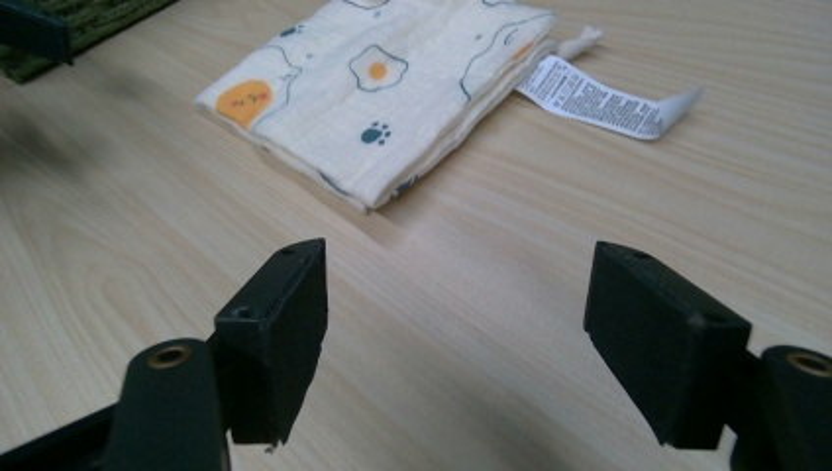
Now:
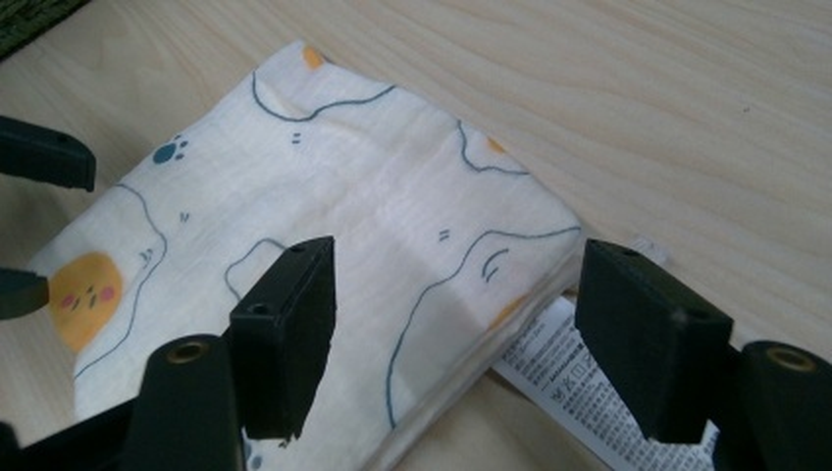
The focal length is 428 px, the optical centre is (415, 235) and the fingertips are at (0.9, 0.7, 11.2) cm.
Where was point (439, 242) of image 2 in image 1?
[476, 39]
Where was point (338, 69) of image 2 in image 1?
out of view
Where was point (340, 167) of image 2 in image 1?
[412, 14]
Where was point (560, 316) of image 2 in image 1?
[550, 63]
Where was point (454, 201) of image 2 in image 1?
[481, 21]
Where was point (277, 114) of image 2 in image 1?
[362, 6]
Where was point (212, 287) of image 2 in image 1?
[337, 78]
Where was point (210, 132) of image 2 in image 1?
[318, 20]
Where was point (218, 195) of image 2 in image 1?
[330, 43]
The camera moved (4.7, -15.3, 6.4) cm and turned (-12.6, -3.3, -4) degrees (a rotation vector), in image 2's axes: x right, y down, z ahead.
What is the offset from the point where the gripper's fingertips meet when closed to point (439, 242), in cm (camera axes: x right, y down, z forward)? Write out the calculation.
In image 1: (476, 39)
Lens distortion: small
Corrected for the turn = (476, 39) rotated by (12.6, 3.3, 4) degrees = (531, -86)
Parallax in y = -86 - 242 = -328 px
Pixels from centre = -86 - 235 = -321 px
Depth = (focal length · move down - pixels from centre · move ahead) / parallax = (428 · (-15.3) - (-321) · 6.4) / (-328) = (-6548.4 - (-2054.4)) / (-328) = -4494 / (-328) = 13.7 cm
Right of the camera = (x - centre x) · depth / focal length = (439 - 415) · 13.7 / 428 = 0.8 cm
Down from the camera = (y - centre y) · depth / focal length = (242 - 235) · 13.7 / 428 = 0.2 cm
Offset = (right, down, depth) - fingertips = (0.8, 0.2, 13.7) - (0.9, 0.7, 11.2) = (-0.1, -0.5, 2.5) cm
If I closed now, would that point be between the fingertips? no
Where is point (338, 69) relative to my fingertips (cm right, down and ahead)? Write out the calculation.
In image 1: out of view, so can't triangulate
Depth ≈ 15.6 cm
Right of the camera = (x - centre x) · depth / focal length = (338 - 415) · 15.6 / 428 = -2.8 cm
Down from the camera = (y - centre y) · depth / focal length = (69 - 235) · 15.6 / 428 = -6.1 cm
Offset = (right, down, depth) - fingertips = (-2.8, -6.1, 15.6) - (0.9, 0.7, 11.2) = (-3.7, -6.8, 4.4) cm
If I closed now, would that point be between the fingertips? no
